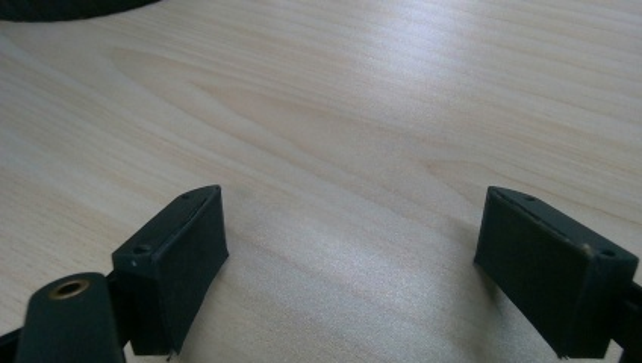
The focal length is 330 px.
Pixel (197,298) is how far from pixel (34,79) in centimeters?
Answer: 13.5
pixel (482,161) further than 20 centimeters from cam
Answer: no
Between pixel (35,159) and pixel (382,280), which is further from where the shot was taken?
Answer: pixel (35,159)
Pixel (235,260) or pixel (34,79), which one's closer?
Answer: pixel (235,260)
ok so pixel (197,298) and pixel (559,189), which one is further away from the camera in this shot
Answer: pixel (559,189)
How far is pixel (235,260) to pixel (482,161) in centimeters?
Answer: 9.4
distance pixel (382,280) and pixel (35,159)
I need it in centimeters.
Answer: 13.2
